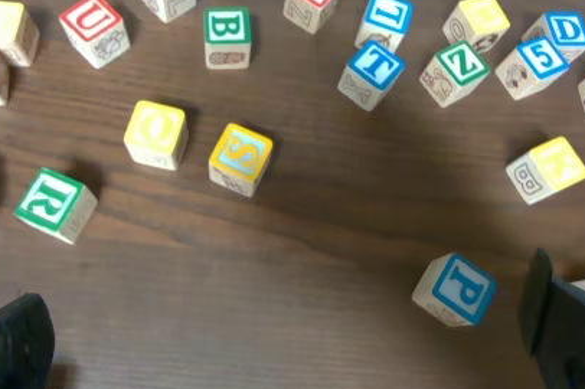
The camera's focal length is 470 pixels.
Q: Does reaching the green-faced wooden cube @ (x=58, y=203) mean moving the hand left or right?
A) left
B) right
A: A
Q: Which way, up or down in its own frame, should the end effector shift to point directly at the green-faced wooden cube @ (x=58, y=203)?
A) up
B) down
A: B
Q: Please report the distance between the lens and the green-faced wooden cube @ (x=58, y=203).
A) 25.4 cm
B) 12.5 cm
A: A
